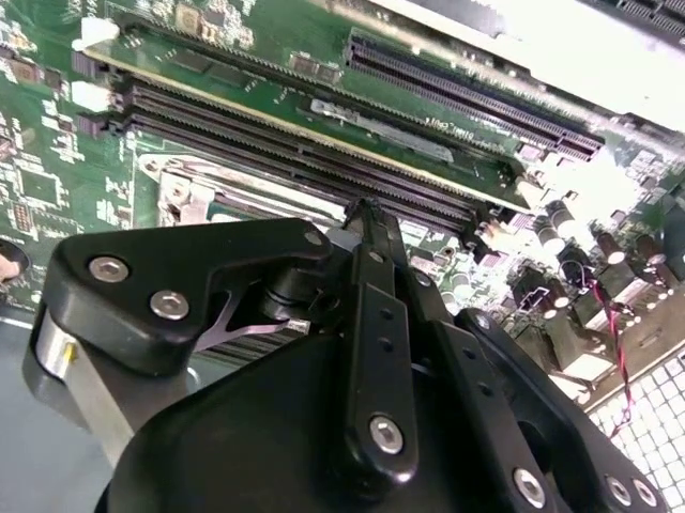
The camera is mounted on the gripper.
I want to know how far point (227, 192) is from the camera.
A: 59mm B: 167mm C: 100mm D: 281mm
B
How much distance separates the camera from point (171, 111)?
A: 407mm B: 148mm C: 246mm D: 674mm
B
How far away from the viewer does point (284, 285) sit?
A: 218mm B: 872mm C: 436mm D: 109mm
D
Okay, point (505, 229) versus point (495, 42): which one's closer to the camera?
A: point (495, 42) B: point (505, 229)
A
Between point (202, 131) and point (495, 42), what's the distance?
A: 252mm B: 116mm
B
